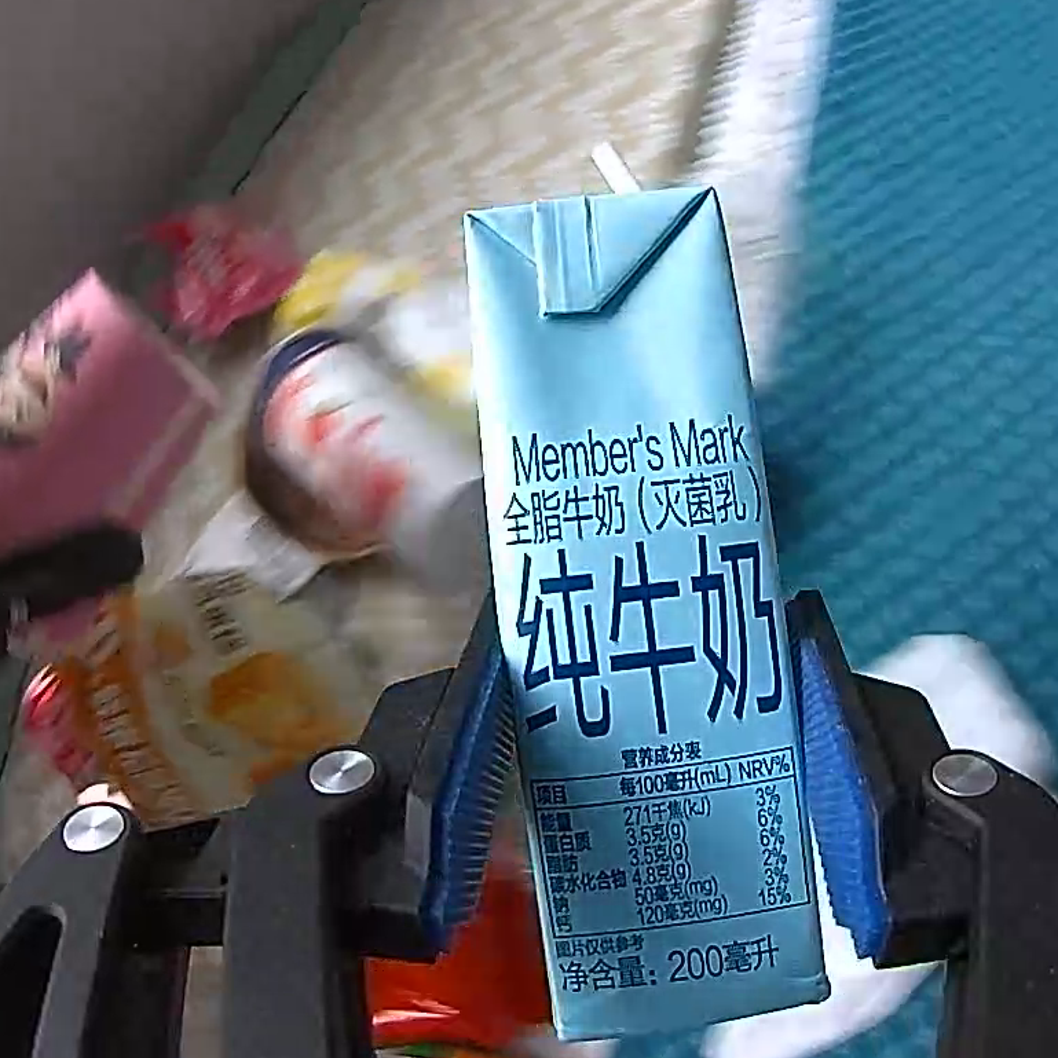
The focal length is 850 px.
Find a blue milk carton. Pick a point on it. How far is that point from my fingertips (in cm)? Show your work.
Where the fingertips would meet: pixel (662, 638), depth: about 12.9 cm
Blue milk carton: pixel (626, 490), depth: about 11.0 cm
Ahead = object depth - fingertip depth = 11.0 - 12.9 = -1.9 cm
Right of the fingertips: about -0.5 cm
Down from the fingertips: about -2.5 cm
Total distance = sqrt(ahead^2 + right^2 + down^2) = sqrt((-1.9)^2 + (-0.5)^2 + (-2.5)^2) = 3.2 cm
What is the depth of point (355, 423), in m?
0.26
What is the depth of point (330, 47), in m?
0.53
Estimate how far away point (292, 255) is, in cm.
41.9
